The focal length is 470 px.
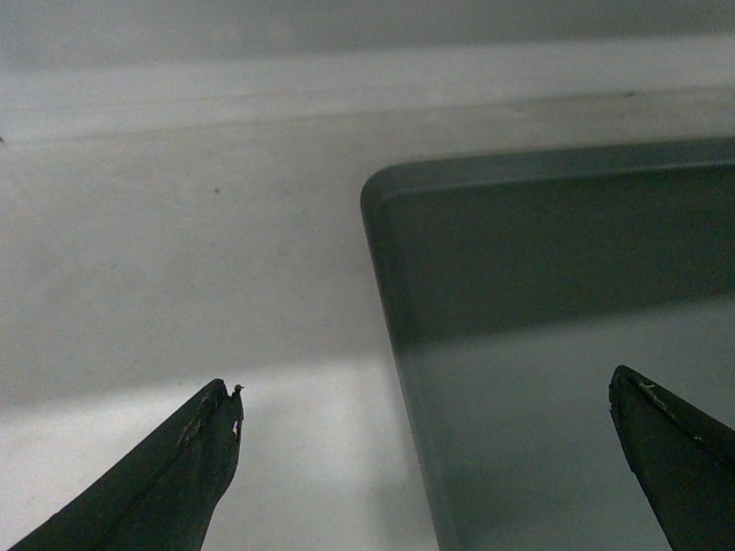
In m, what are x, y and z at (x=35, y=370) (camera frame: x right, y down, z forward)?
(-0.153, 0.040, 0.207)

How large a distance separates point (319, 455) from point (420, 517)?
0.150 feet

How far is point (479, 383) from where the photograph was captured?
8.01 inches

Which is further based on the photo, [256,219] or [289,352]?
[256,219]

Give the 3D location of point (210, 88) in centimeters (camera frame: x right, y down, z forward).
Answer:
(-11.2, -13.3, 31.5)

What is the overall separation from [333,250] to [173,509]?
0.632 feet

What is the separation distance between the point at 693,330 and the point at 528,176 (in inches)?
5.27

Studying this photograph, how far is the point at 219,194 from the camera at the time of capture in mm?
289

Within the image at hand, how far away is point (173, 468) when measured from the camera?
0.075 metres

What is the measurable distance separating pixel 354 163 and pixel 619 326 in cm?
19.1

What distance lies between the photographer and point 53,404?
0.646 feet

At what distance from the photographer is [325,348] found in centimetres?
21.8

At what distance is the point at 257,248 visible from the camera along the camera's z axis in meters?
0.260

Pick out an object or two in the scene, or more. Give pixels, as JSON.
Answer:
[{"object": "tray", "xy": [574, 288]}]

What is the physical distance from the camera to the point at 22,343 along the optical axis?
0.216m

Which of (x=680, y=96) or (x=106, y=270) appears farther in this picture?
(x=680, y=96)

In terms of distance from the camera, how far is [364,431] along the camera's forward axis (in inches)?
7.58

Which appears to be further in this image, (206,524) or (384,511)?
(384,511)
